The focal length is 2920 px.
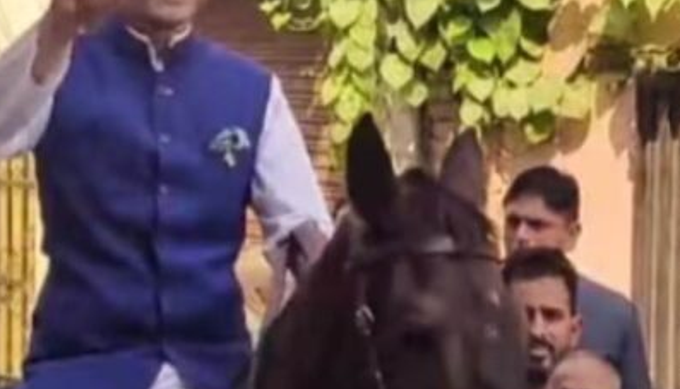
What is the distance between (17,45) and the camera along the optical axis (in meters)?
5.58

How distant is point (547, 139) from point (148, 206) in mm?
6614

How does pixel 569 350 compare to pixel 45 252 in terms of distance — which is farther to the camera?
pixel 569 350

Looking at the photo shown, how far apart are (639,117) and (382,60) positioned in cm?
120

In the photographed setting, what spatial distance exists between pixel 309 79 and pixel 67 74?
7.99 meters

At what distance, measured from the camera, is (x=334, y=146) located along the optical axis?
42.7 ft

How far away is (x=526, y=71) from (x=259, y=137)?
635 cm

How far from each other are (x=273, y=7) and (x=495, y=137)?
4.91 ft

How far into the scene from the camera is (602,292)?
8441 millimetres

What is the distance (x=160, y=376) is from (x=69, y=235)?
34 centimetres

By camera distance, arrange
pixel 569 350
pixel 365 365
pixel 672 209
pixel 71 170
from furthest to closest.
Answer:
pixel 672 209 > pixel 569 350 > pixel 71 170 > pixel 365 365

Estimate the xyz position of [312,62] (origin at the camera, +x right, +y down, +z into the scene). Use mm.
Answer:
(-129, -619, 13698)

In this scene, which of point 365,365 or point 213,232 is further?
point 213,232

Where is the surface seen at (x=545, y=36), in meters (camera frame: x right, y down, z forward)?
(0.86, -0.66, 12.17)

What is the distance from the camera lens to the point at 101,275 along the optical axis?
584 centimetres

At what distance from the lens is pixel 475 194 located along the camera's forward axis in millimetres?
5190

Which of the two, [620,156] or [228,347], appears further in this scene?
[620,156]

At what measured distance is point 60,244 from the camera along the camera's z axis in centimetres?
590

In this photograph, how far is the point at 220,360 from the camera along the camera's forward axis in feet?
19.7

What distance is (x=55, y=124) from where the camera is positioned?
5758mm

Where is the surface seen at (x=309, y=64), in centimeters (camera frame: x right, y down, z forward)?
(-15, -61, 1374)

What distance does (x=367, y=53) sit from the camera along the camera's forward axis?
494 inches

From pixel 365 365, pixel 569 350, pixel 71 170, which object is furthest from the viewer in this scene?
pixel 569 350
